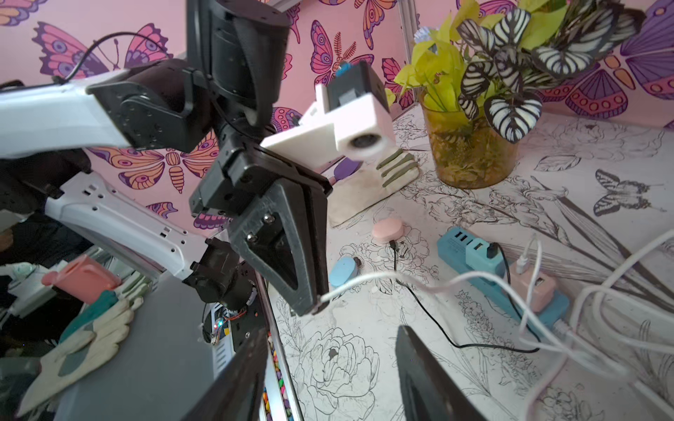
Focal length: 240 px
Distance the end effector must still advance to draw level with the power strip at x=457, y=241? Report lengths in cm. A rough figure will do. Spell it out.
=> twenty-five centimetres
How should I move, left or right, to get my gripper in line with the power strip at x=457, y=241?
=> right
